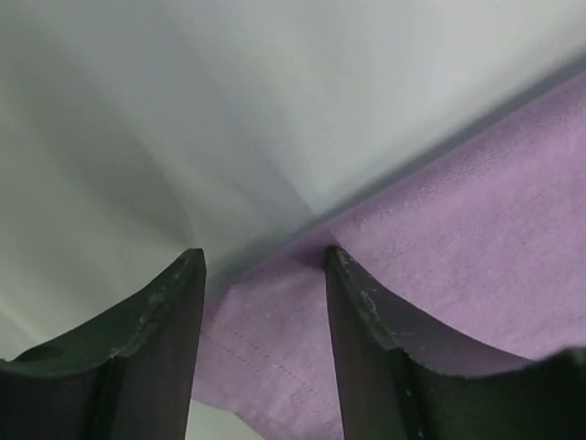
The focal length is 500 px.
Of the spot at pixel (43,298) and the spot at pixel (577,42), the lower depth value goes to the spot at pixel (577,42).
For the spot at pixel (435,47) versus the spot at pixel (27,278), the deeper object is the spot at pixel (27,278).
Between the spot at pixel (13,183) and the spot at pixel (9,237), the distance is 0.022 m.
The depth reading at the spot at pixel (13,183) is 0.145 m.
